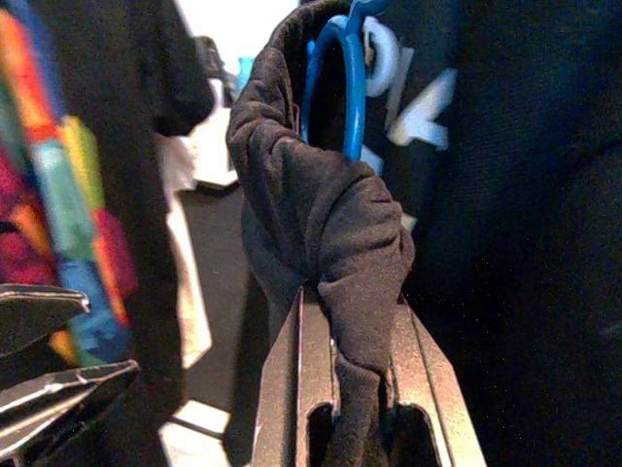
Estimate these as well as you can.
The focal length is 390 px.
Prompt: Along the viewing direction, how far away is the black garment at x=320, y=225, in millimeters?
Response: 91 millimeters.

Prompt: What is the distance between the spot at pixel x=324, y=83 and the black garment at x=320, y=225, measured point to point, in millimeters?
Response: 81 millimeters.

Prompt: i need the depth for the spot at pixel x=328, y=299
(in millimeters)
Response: 77 millimeters.

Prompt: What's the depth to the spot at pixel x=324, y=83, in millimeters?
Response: 151 millimeters.

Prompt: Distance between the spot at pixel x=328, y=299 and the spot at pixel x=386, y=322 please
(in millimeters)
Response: 12 millimeters.

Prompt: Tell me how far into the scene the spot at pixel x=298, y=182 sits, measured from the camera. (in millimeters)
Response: 101 millimeters.

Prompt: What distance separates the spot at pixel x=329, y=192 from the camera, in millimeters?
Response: 92 millimeters.

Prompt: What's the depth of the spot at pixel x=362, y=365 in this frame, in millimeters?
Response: 68 millimeters.

